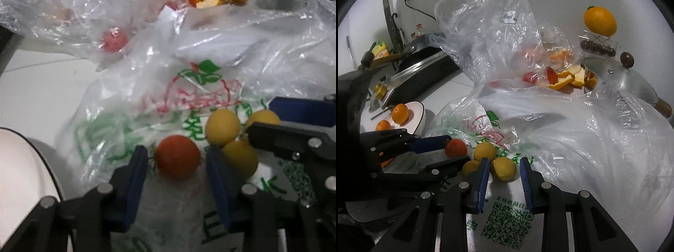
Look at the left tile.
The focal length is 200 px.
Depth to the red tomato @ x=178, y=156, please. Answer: The depth is 110 mm.
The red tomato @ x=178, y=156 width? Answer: 28 mm
